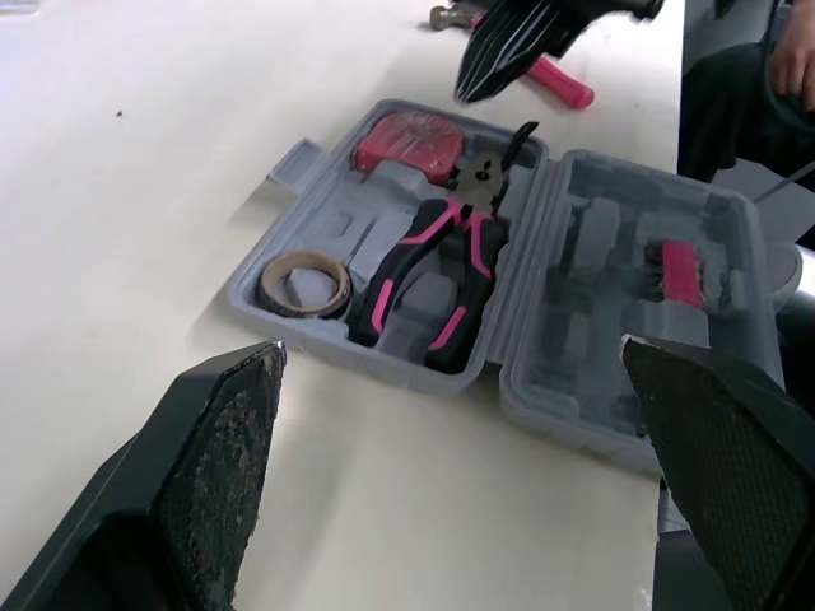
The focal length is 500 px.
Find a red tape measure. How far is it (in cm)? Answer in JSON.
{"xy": [410, 141], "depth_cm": 30.9}
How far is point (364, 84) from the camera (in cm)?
38.4
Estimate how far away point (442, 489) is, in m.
0.192
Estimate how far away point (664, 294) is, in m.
0.246
